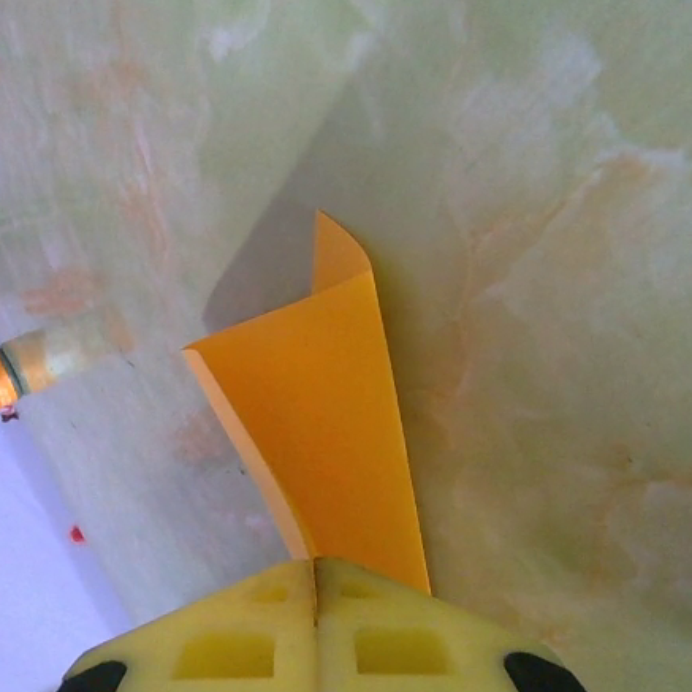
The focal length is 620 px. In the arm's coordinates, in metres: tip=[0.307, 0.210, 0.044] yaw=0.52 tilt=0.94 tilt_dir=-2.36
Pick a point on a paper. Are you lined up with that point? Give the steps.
Paper: pixel (322, 428)
Spot straight below the gripper: (458, 487)
Offset right in the picture ≈ -0.015 m
Offset up in the picture ≈ 0.014 m
Picture right, in the arm's axes = (cos(yaw), sin(yaw)) = (cos(0.52), sin(0.52)) = (0.868, 0.497)
Picture up, in the arm's axes = (-sin(yaw), cos(yaw)) = (-0.497, 0.868)
Move = offset right * picture right + offset up * picture up = -0.015 * (0.868, 0.497) + 0.014 * (-0.497, 0.868) = (-0.020, 0.005) m
Target = tip + move = (0.307, 0.210) + (-0.020, 0.005) = (0.287, 0.215) m
Length of the move = sqrt((-0.020)^2 + 0.005^2) = 0.021 m
Lined up (within 0.02 m)? 0.021 >= 0.02, so no
